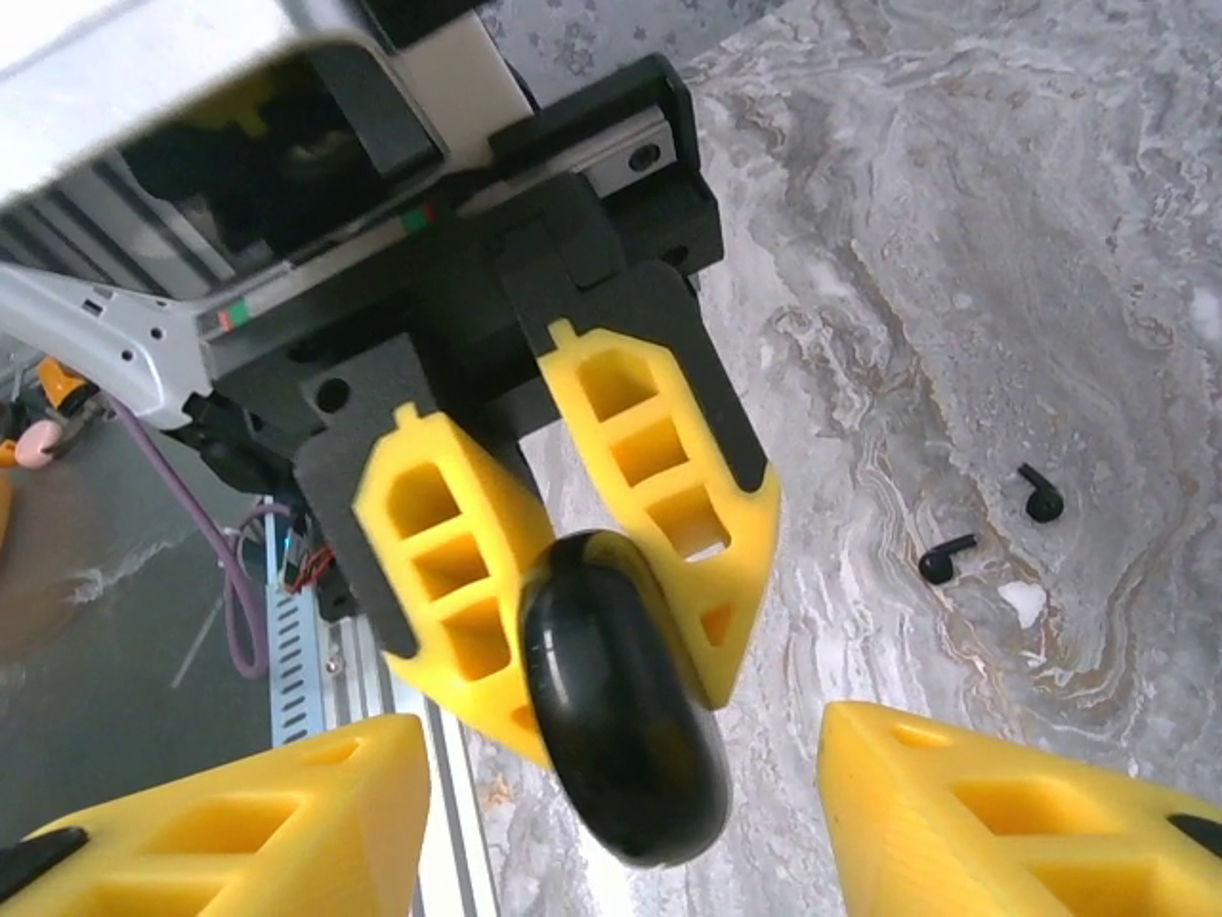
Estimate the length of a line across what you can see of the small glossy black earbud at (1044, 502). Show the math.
Physical size ≈ 2.5 cm
Edge pixels: (1038, 473), (1048, 522)
Apparent size = √((1048 - 1038)² + (522 - 473)²) = 50 px
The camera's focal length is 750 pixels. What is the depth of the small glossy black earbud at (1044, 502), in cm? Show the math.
Depth = focal length × physical size / apparent size = 750 × 2.5 / 50 = 37.5 cm
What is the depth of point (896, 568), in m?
0.37
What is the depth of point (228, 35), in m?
0.07
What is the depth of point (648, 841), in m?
0.10
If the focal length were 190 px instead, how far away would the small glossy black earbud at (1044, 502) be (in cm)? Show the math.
Depth = focal length × physical size / apparent size = 190 × 2.5 / 50 = 9.5 cm
